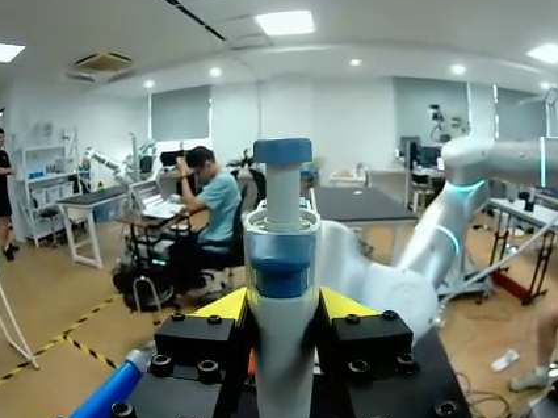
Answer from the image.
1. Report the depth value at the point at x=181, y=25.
245 centimeters or so.
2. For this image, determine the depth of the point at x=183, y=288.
It's roughly 220 centimeters from the lens.
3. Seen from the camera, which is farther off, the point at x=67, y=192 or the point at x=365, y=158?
The point at x=365, y=158 is farther.
